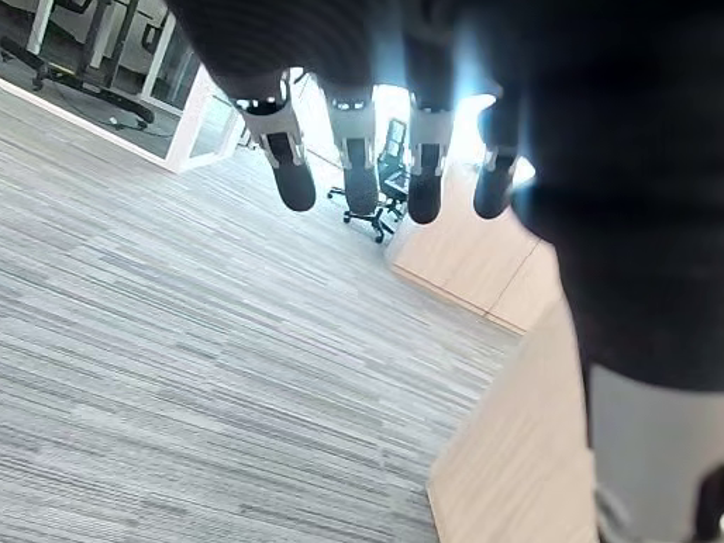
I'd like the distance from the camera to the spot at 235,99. 0.097 m
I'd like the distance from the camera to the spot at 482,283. 1.997 m
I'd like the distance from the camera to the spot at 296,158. 0.143 m
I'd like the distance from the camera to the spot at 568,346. 0.655 m
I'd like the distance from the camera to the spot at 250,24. 0.070 m
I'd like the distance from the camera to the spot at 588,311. 0.066 m
